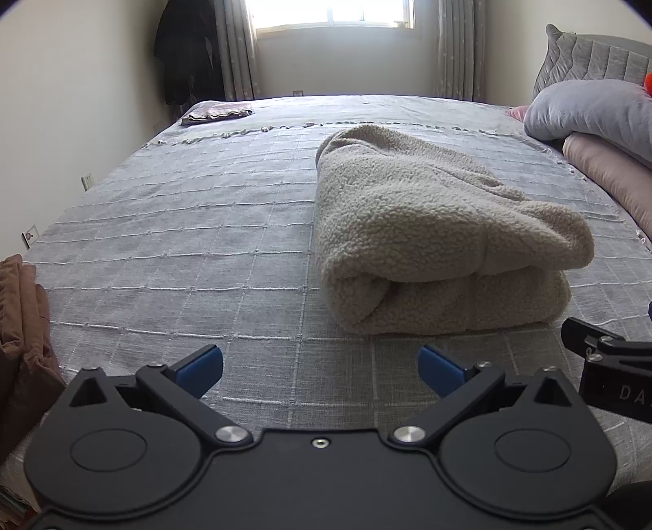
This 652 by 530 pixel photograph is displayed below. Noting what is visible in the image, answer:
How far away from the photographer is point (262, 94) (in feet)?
7.255

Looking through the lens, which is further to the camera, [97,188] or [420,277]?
[97,188]

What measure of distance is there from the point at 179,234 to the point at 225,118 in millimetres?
885

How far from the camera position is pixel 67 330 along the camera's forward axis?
11.71 inches

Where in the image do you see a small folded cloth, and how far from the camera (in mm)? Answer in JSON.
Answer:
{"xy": [216, 116], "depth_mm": 1080}

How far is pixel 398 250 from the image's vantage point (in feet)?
0.730

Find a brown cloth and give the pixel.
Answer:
(20, 347)

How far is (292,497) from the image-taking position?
43mm

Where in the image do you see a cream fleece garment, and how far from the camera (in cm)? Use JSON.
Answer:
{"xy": [432, 232], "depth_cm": 21.7}

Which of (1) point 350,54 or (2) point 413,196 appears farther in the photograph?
(1) point 350,54

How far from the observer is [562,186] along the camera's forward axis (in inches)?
21.46

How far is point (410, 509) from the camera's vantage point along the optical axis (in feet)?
0.128

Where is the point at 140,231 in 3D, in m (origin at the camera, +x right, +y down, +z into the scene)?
(-0.315, -0.079, 0.463)

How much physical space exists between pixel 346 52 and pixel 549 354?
257.7 cm

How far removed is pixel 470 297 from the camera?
0.854ft

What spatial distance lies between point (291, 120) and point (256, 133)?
0.568ft

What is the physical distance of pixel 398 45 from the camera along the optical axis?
1901 millimetres

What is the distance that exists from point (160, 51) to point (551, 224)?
2505 mm

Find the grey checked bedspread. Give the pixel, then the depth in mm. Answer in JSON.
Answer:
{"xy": [196, 245], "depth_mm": 420}

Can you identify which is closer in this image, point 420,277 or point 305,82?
point 420,277

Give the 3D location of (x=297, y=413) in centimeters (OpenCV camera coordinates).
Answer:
(-1.8, 11.3, 23.3)
